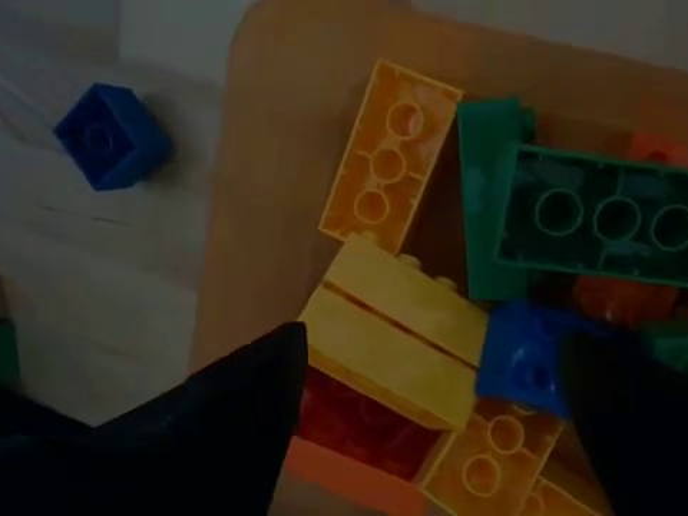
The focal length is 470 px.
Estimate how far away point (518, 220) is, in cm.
13.0
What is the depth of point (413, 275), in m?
0.158
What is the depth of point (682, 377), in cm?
7.7
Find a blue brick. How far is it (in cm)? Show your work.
Location: (116, 142)
Endpoints: (76, 163), (146, 111)
Size in the image = √((146 − 76)² + (163 − 111)²) = 87 px
Real size ≈ 3.7 cm
Distance from the camera = focal length × real size ÷ size in the image = 470 × 3.7 ÷ 87 = 20.0 cm
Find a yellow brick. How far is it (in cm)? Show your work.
Location: (422, 374)
Endpoints: (305, 309), (472, 406)
Size in the image = √((472 − 305)² + (406 − 309)²) = 193 px
Real size ≈ 6.4 cm
Distance from the camera = focal length × real size ÷ size in the image = 470 × 6.4 ÷ 193 = 15.6 cm
